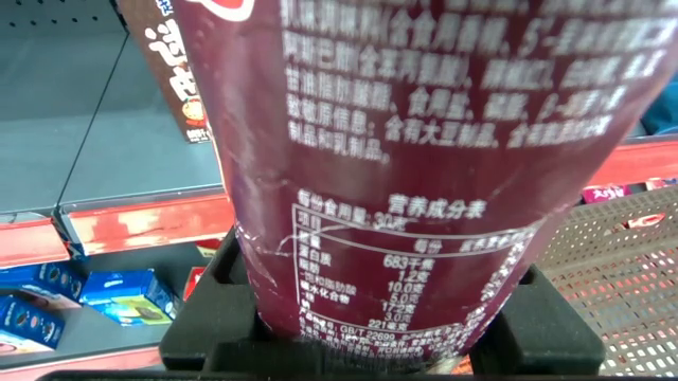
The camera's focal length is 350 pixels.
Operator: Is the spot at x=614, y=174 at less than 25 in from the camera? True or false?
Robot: True.
